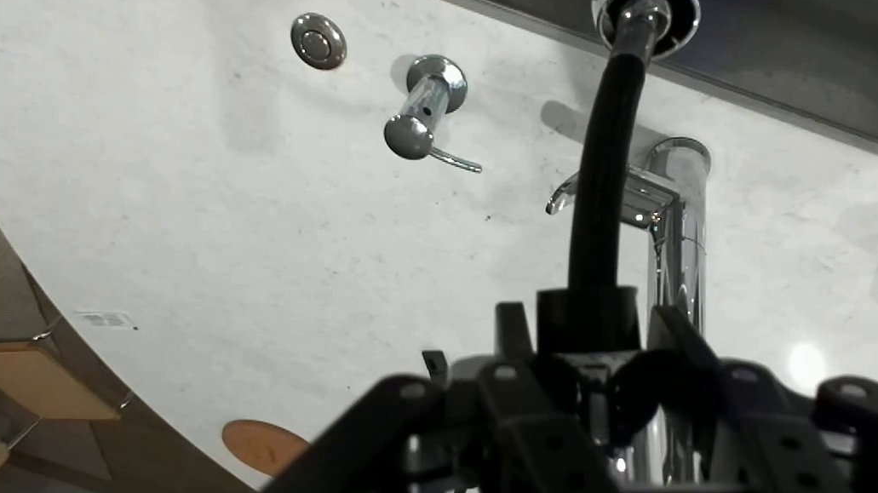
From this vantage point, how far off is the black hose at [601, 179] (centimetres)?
about 18 cm
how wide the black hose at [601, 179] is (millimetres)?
about 13 mm
